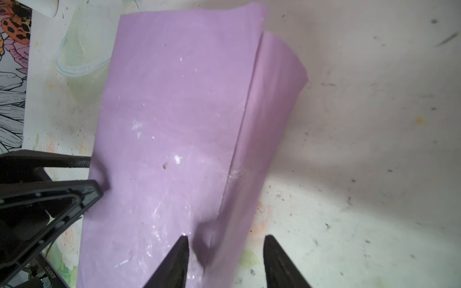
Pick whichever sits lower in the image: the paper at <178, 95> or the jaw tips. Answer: In the image, the jaw tips appear lower than the paper at <178, 95>.
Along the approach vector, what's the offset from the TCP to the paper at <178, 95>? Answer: Close to 4.5 cm.
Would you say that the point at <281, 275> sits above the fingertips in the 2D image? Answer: No.
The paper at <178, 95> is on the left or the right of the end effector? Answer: The paper at <178, 95>? left.
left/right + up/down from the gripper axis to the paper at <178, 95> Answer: The gripper should go 2.9 cm left and 7.2 cm up.
